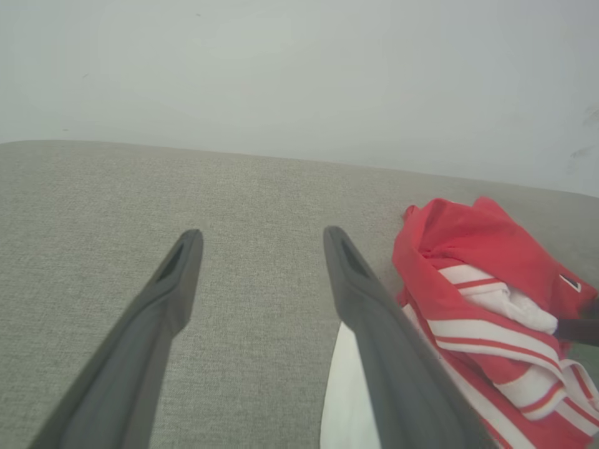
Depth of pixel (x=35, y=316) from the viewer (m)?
The scene depth at pixel (x=35, y=316) is 0.193 meters.
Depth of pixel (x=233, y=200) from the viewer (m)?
The scene depth at pixel (x=233, y=200) is 0.329 meters.
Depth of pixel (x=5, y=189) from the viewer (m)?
The scene depth at pixel (x=5, y=189) is 0.292 meters.
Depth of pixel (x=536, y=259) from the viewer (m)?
The scene depth at pixel (x=536, y=259) is 0.209 meters.
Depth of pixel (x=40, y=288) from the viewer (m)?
The scene depth at pixel (x=40, y=288) is 0.209 meters.
